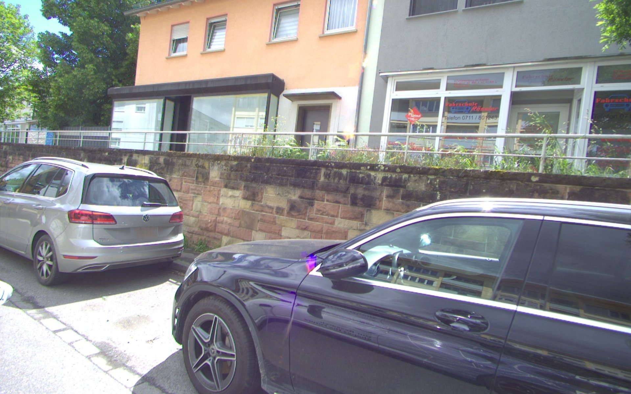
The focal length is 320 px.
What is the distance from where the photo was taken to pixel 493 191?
3729 millimetres

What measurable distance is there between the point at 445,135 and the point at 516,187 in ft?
3.44

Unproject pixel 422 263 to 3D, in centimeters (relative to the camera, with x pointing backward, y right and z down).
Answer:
(-301, 98, 51)

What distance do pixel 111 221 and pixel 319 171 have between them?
9.35 feet

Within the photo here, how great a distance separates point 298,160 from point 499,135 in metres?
2.92

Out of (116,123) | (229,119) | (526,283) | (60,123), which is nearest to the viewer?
(526,283)

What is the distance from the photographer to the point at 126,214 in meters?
4.20

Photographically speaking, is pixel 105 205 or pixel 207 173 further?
pixel 207 173

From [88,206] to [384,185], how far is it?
12.3 ft

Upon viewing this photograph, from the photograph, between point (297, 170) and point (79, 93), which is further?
point (79, 93)

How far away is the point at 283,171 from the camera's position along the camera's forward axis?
5.29m

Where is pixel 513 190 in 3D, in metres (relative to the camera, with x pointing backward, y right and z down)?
(-3.69, 2.23, -0.16)

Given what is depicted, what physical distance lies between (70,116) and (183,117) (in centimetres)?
676

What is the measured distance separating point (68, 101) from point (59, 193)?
1327 cm

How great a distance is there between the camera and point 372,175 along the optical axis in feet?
15.0

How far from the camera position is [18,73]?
69.6ft

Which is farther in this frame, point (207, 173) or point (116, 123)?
point (116, 123)

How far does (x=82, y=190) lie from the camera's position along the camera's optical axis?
13.3 ft

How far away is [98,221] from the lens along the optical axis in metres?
4.01

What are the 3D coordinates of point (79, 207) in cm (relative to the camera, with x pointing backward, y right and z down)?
(-392, -287, 3)

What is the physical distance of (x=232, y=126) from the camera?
429 inches

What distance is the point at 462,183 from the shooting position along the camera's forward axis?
3.96 m

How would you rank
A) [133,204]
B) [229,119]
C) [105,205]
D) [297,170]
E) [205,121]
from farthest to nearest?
[205,121]
[229,119]
[297,170]
[133,204]
[105,205]
